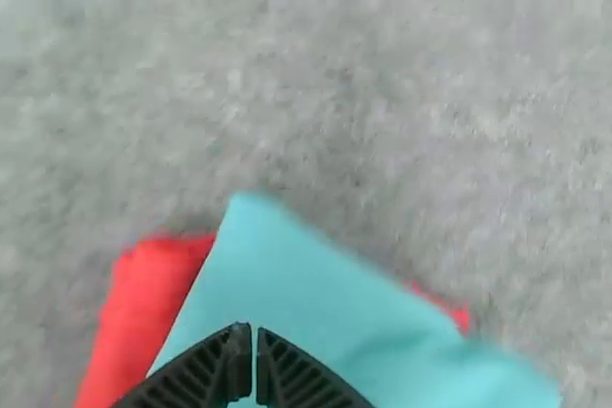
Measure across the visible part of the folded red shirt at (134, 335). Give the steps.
Real span: about 2.3 cm
Edge pixels: (100, 319), (159, 348)
Span in the image = sqrt((159 - 100)^2 + (348 - 319)^2) = 66 px
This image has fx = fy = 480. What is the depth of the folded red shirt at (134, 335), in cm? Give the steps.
Distance = focal length * real span / span in the image = 480 * 2.3 / 66 = 16.7 cm
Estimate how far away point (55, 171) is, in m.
0.176
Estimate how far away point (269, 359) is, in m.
0.116
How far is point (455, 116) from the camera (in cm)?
24.8
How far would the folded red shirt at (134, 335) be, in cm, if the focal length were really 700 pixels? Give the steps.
Distance = focal length * real span / span in the image = 700 * 2.3 / 66 = 24.4 cm
